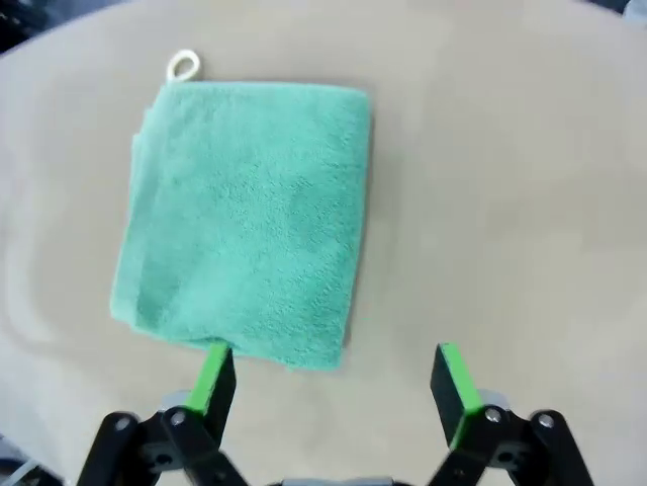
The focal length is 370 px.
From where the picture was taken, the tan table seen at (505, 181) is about 21.7 centimeters away.
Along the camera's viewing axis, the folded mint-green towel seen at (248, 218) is 23.2 centimeters out.
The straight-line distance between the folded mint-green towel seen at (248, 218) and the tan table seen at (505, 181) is 17.0 centimeters.
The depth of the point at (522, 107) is 20.6 centimeters.
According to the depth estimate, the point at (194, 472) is 7.5 centimeters from the camera.
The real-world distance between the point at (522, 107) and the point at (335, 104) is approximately 12.5 centimeters.
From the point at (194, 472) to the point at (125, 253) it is 20.2 centimeters.
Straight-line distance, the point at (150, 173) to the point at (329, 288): 15.1 centimeters.
